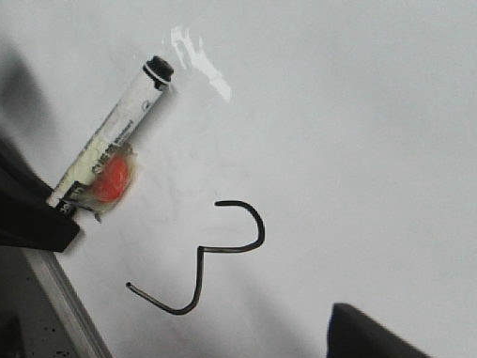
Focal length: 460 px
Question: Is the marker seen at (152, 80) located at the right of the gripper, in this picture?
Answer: no

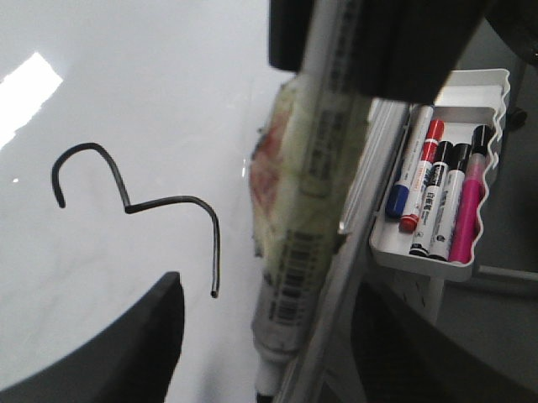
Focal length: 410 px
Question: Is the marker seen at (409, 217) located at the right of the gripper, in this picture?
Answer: yes

